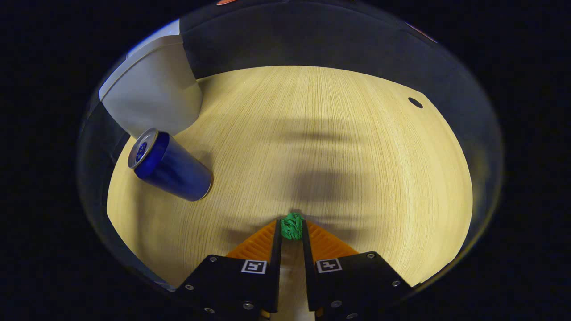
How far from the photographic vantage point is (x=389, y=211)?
12.5 centimetres

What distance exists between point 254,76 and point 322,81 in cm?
15.9

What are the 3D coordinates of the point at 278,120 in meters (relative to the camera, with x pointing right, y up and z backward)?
(-0.011, 0.071, -0.195)

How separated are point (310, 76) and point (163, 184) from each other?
325 mm

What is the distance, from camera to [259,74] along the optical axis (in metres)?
0.27

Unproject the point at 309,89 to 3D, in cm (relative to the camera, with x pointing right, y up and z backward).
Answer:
(4.2, 15.4, -22.5)

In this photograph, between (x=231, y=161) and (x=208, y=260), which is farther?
(x=231, y=161)

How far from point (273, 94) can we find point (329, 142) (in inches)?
5.63

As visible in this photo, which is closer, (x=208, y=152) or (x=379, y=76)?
(x=208, y=152)

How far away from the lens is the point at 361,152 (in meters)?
0.16

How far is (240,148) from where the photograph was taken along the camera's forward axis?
180 millimetres

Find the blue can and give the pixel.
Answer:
(171,167)

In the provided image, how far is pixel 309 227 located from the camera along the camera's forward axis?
11.0 cm

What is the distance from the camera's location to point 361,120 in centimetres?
18.3

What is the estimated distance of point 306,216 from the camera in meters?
0.14

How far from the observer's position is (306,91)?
0.22 meters

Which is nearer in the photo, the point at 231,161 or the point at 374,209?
the point at 374,209

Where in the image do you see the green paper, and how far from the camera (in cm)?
(292,225), 11.7 cm

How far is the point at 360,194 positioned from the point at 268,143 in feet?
0.43
